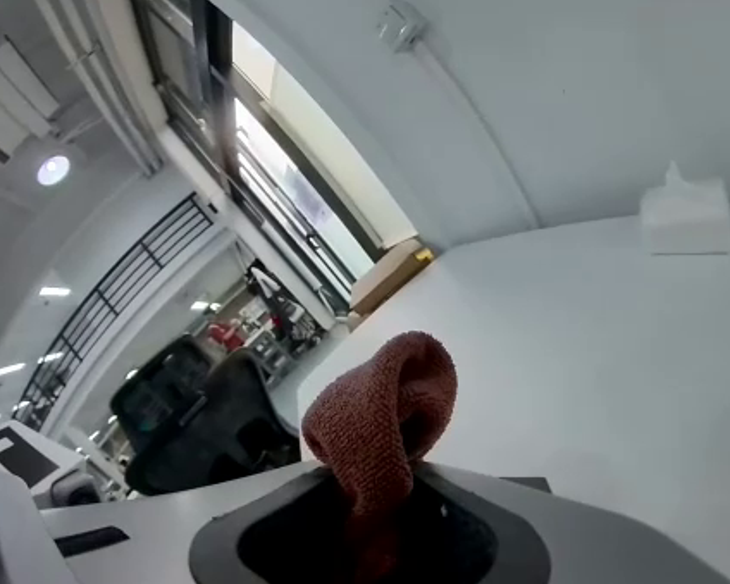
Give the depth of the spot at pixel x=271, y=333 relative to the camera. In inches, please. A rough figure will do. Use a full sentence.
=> The range from the camera to the spot at pixel x=271, y=333 is 147in.
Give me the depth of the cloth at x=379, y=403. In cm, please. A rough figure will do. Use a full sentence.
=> The z-distance from the camera to the cloth at x=379, y=403 is 8cm.
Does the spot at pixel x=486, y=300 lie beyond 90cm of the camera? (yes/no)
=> No.
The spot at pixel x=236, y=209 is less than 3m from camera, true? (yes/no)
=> No.
